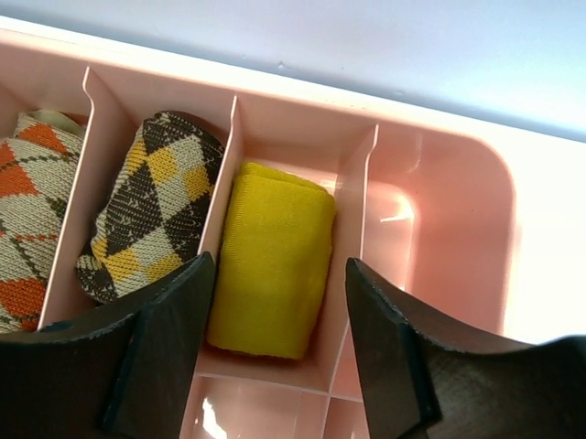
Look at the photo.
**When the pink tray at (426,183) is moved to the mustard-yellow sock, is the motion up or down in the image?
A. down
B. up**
A. down

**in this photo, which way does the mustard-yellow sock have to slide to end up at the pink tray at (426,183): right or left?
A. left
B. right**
B. right

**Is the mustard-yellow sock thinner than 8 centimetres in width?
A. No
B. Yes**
B. Yes

